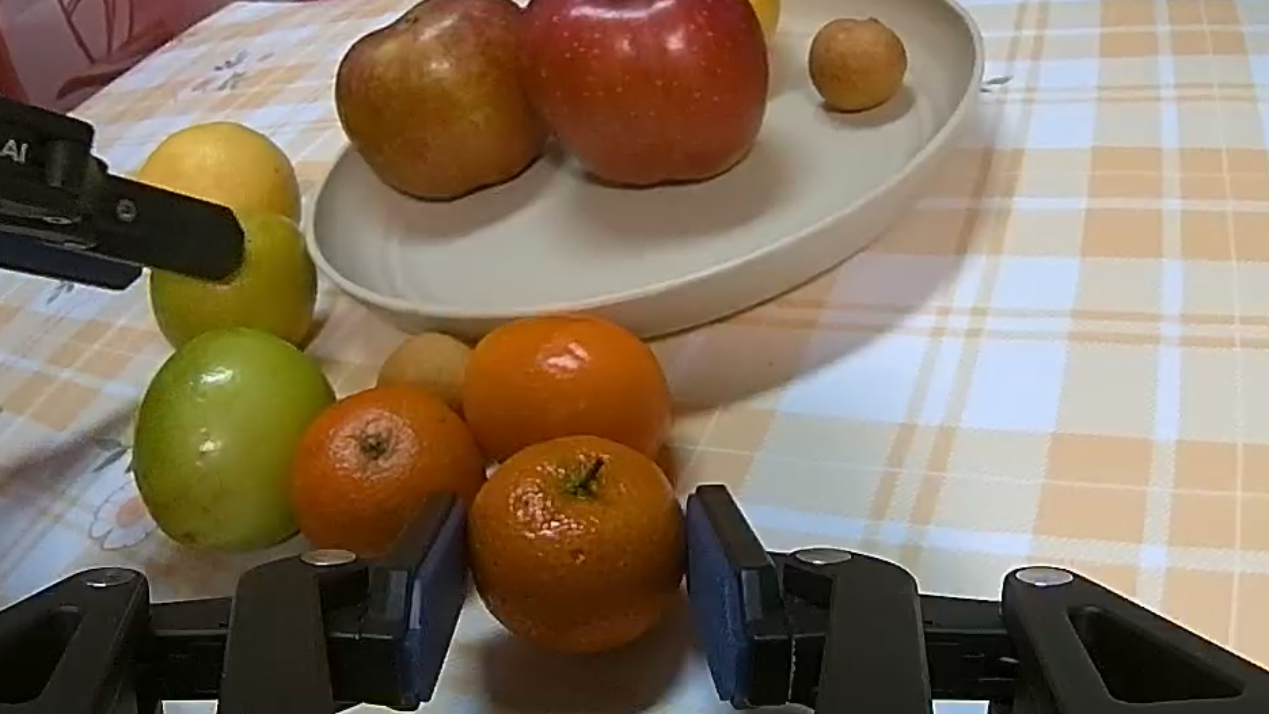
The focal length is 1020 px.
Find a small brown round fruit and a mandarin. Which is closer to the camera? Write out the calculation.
Small brown round fruit: pixel (858, 63), depth: about 27.3 cm
Mandarin: pixel (574, 543), depth: about 12.8 cm
Compare the depths: 12.8 < 27.3
Closer to the camera: mandarin
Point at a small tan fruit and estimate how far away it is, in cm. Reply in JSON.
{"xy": [428, 367], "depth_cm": 21.3}
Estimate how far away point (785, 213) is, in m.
0.254
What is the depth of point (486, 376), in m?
0.194
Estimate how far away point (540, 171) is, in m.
0.313
